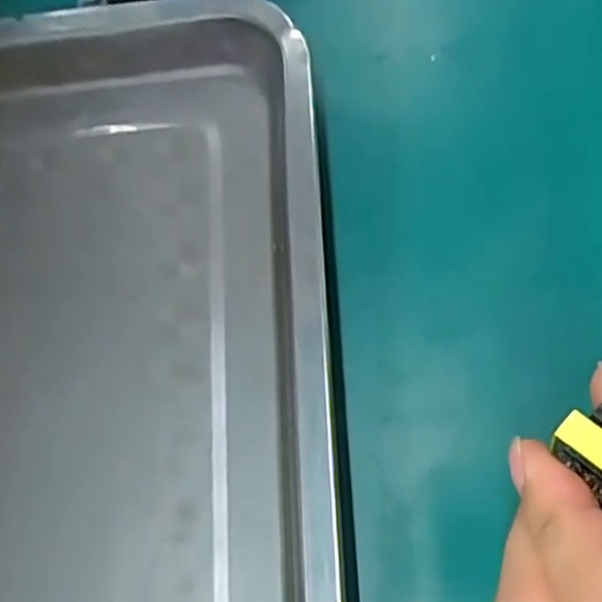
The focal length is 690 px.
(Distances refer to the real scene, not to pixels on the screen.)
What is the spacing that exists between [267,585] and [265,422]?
0.056 m

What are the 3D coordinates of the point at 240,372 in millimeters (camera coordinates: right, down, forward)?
(-19, 27, 250)

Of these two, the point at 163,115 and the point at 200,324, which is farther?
the point at 163,115

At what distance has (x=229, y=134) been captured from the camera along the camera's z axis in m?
0.299

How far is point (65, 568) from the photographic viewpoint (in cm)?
24.2

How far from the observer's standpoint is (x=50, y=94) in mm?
318

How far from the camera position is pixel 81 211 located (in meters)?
0.300

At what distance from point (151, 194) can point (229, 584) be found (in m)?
0.156

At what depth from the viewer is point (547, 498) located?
134 millimetres

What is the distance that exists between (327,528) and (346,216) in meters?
0.245

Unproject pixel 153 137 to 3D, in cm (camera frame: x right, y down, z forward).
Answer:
(-5.5, -6.4, 30.8)

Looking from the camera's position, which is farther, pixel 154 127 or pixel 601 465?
pixel 154 127

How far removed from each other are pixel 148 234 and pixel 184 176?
2.8 cm

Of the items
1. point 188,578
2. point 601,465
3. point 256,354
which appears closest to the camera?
point 601,465

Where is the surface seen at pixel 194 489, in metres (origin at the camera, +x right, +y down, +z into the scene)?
(-0.035, 0.065, 0.239)

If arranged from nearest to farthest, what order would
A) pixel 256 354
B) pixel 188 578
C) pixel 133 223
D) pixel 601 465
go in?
1. pixel 601 465
2. pixel 188 578
3. pixel 256 354
4. pixel 133 223

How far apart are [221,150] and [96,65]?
62 millimetres

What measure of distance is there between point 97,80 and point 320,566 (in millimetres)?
219

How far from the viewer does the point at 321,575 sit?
197 mm

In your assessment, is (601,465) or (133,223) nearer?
(601,465)

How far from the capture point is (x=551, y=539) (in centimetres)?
12.9

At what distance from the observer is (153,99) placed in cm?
31.1

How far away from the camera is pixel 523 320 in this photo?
441 millimetres
